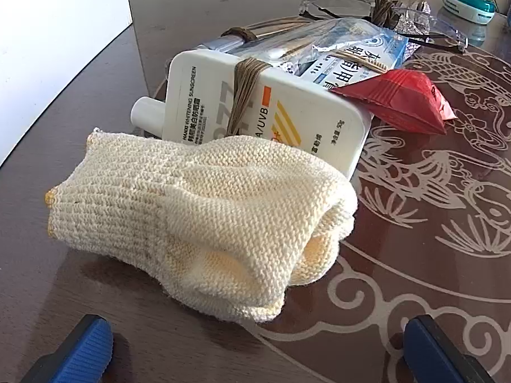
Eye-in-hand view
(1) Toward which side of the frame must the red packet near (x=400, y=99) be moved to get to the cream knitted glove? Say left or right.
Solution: Left.
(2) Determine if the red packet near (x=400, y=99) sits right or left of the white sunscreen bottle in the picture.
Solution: Right.
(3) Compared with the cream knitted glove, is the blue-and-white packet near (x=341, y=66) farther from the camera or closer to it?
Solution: Farther.
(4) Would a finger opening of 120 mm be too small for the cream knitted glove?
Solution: No.
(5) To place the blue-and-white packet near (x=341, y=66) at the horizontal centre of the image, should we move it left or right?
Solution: Left.
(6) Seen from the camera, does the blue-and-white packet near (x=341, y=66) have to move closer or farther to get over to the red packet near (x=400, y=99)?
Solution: Closer.
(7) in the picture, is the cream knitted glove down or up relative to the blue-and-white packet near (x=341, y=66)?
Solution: Down.
